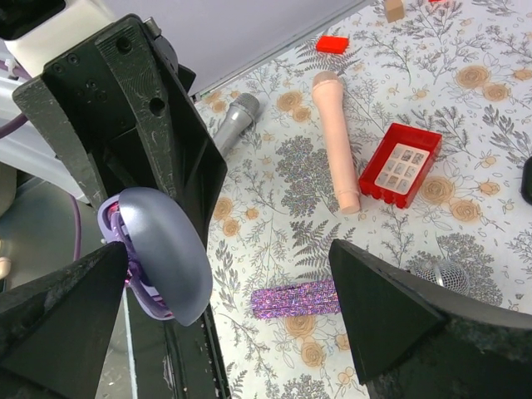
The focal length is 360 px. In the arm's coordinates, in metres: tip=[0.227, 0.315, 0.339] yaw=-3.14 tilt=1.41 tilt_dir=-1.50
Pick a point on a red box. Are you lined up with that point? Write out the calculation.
Red box: at (406, 153)
Spot straight below the gripper: (352, 350)
Offset right in the image ~ 0.112 m
Offset up in the image ~ 0.242 m
Image right, in the arm's axes = (cos(yaw), sin(yaw)) = (cos(-3.14), sin(-3.14)) = (-1.000, -0.002)
Image up, in the arm's axes = (-sin(yaw), cos(yaw)) = (0.002, -1.000)
Move = offset right * image right + offset up * image up = 0.112 * (-1.000, -0.002) + 0.242 * (0.002, -1.000) = (-0.112, -0.242) m
New position = tip + move = (0.227, 0.315) + (-0.112, -0.242) = (0.115, 0.073) m
Length of the move = sqrt((-0.112)**2 + (-0.242)**2) = 0.267 m
Lined up (within 0.02 m)? 0.267 >= 0.02, so no
